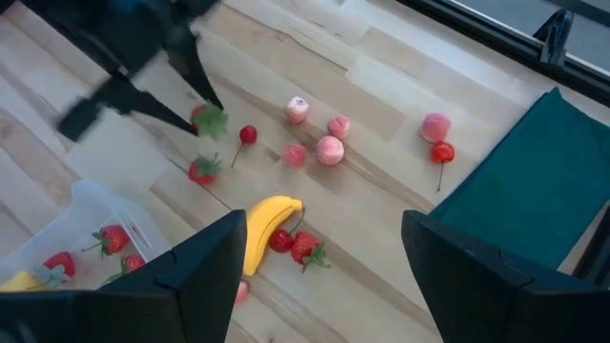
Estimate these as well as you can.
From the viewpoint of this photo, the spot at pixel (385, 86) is 39 cm away.
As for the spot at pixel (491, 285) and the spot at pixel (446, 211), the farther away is the spot at pixel (446, 211).
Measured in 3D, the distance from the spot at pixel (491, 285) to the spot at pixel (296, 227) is 29 cm.
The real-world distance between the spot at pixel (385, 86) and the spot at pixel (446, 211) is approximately 17 cm.
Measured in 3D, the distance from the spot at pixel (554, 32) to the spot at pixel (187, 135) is 46 cm.
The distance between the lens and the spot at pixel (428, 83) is 39 cm.
